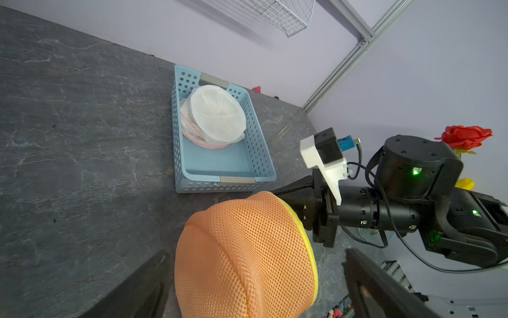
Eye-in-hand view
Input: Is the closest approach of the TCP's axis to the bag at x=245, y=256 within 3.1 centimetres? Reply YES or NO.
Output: NO
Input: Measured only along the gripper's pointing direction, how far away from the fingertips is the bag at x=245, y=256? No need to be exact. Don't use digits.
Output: Five centimetres
